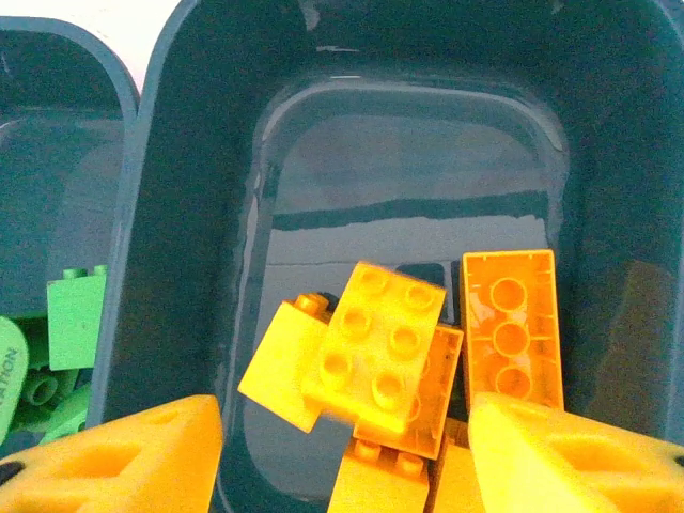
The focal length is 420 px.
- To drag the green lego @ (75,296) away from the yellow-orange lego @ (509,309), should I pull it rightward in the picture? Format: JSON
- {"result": "no"}
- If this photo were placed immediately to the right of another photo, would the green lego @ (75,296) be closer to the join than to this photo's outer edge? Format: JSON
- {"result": "yes"}
